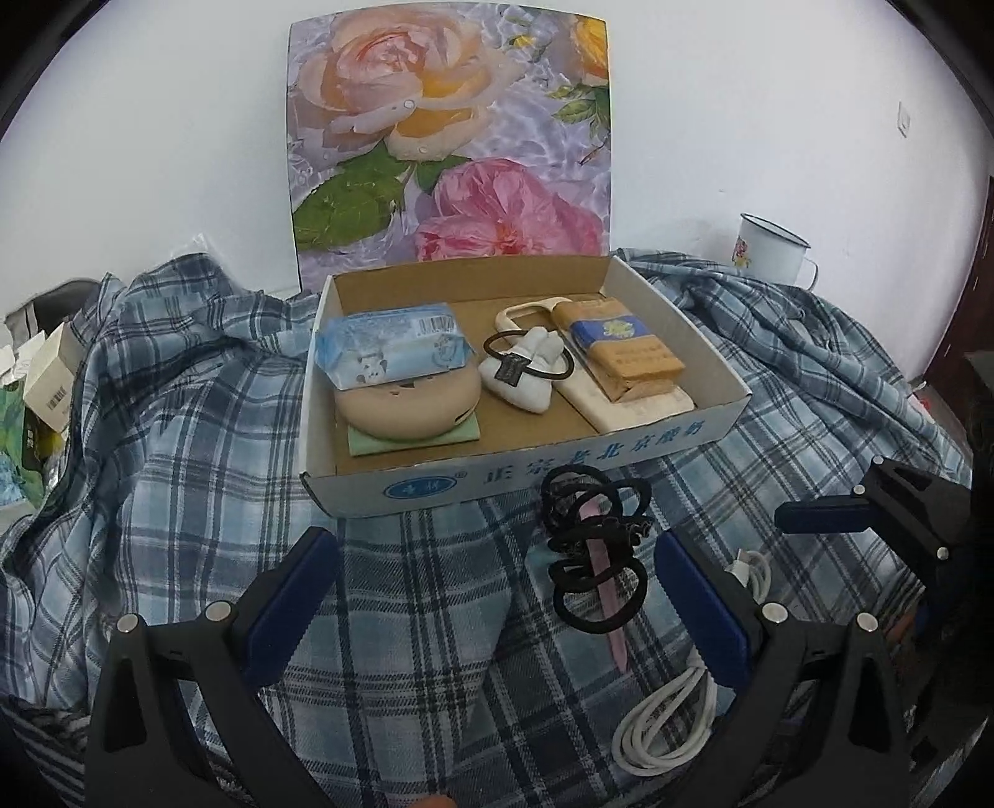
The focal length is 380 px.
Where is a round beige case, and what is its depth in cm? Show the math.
Location: (422, 408)
Opposite edges: (347, 421), (480, 393)
Size in pixels = sqrt((480 - 347)^2 + (421 - 393)^2) = 136 px
True size ≈ 7.1 cm
Distance = focal length * true size / size in pixels = 380 * 7.1 / 136 = 19.8 cm
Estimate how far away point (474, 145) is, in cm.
27.3
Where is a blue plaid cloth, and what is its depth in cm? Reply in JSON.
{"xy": [436, 672], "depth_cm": 12.4}
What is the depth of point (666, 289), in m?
0.327
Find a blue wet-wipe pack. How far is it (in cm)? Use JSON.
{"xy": [367, 348], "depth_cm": 18.1}
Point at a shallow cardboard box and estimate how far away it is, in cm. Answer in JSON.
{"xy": [436, 483], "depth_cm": 16.2}
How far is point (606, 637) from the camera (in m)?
0.137
